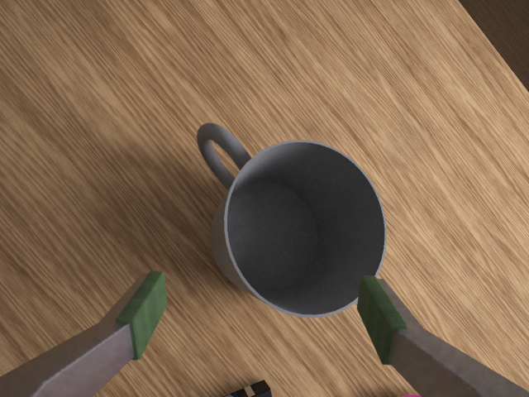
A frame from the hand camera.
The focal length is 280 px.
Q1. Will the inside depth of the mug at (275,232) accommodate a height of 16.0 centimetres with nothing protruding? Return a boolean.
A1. false

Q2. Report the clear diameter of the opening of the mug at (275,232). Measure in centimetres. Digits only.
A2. 9.3

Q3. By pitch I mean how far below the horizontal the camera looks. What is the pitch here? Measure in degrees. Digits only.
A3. 69

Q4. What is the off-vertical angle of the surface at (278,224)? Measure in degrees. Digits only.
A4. 90

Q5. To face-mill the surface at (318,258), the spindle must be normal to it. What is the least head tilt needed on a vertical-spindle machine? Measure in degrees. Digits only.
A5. 87

